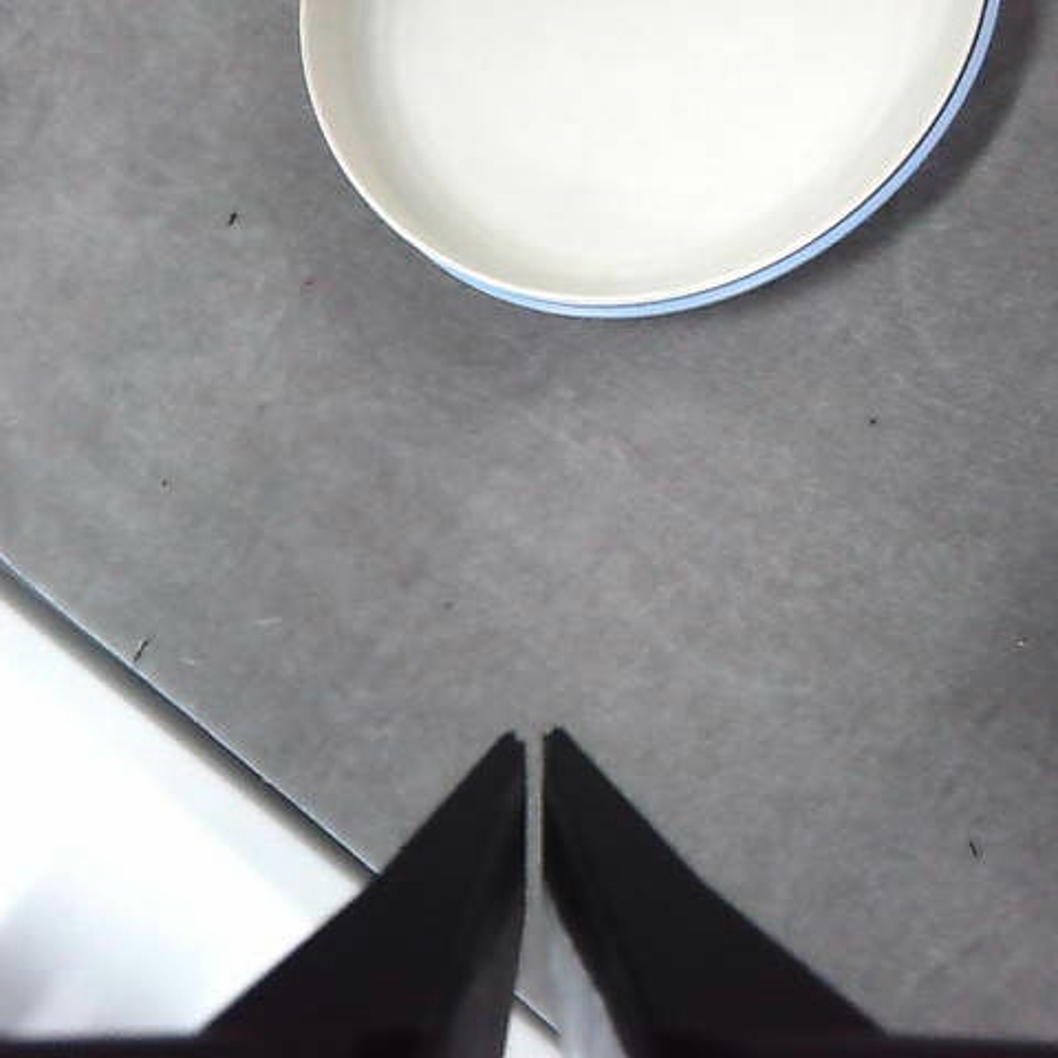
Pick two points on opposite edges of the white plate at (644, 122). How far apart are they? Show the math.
Physical size ≈ 17.9 cm
Edge pixels: (336, 159), (924, 159)
Size in pixels = 924 - 336 = 588 px
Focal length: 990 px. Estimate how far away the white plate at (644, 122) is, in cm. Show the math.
Distance = focal length × physical size / size in pixels = 990 × 17.9 / 588 = 30.1 cm
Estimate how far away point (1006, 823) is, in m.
0.259
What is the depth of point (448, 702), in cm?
31.1
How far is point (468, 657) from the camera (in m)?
0.311
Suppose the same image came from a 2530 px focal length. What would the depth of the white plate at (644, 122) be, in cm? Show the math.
Distance = focal length × physical size / size in pixels = 2530 × 17.9 / 588 = 77.0 cm
